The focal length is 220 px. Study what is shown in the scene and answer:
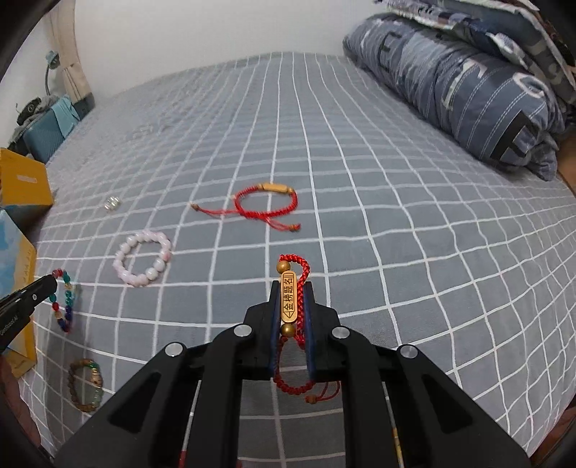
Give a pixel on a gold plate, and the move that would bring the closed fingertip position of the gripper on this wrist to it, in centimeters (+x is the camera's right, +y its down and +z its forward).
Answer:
(289, 302), offset (-0.3, -0.5, -2.9)

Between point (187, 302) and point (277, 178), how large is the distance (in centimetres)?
17.8

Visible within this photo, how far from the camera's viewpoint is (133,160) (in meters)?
0.35

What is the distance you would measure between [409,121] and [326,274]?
472mm

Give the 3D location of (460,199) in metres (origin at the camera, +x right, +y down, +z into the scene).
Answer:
(0.218, -0.045, 0.228)

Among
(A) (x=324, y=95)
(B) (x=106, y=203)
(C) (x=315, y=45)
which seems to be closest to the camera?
(B) (x=106, y=203)

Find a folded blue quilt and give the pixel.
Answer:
(467, 78)

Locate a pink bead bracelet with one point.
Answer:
[142, 263]

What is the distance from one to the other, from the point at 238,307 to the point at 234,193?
0.14 m

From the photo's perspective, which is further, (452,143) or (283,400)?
(452,143)

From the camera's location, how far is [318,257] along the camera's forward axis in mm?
192

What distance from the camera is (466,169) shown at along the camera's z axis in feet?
0.94

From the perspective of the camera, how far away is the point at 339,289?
0.17 m

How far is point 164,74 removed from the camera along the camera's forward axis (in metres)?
0.74

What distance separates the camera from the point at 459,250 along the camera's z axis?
18.5 centimetres

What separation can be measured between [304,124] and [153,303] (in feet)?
1.27

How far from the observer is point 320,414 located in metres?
0.11

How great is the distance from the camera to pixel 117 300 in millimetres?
160

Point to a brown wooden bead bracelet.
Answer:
(85,385)

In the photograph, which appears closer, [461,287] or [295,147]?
[461,287]

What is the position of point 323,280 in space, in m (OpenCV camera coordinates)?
(0.024, 0.037, 0.179)
